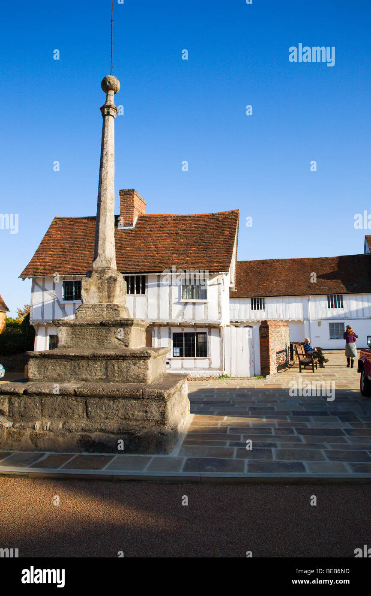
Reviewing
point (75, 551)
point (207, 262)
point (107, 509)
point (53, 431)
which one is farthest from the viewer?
point (207, 262)

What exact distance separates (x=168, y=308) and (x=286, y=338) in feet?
19.8

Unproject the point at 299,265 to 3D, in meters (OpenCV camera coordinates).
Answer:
(9.49, -2.69, 30.66)

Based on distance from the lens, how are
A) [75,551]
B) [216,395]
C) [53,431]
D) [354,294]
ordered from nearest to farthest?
1. [75,551]
2. [53,431]
3. [216,395]
4. [354,294]

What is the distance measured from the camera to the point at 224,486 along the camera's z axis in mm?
3896

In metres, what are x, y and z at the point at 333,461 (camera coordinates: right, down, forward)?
(1.77, 1.95, 4.42)

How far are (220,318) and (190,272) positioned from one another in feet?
7.90

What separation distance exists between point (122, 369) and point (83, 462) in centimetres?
125

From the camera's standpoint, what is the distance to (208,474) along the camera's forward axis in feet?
13.3

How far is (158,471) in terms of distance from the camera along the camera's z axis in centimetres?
413

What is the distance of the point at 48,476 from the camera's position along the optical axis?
4.13 meters

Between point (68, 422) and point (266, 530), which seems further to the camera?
point (68, 422)

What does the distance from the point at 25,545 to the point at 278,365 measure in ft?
42.3

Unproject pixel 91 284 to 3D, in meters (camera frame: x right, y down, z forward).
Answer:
(-1.50, -0.22, 5.92)

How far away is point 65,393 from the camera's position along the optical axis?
4.90 m

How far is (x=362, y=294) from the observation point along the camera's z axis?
27.4 m

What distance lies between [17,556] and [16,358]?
69.1 feet

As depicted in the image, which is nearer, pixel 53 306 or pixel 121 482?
pixel 121 482

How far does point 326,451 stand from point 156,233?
14852 mm

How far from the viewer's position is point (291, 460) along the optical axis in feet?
14.6

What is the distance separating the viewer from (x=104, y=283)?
5906 millimetres

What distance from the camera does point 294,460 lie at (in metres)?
4.44

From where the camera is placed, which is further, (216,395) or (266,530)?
(216,395)
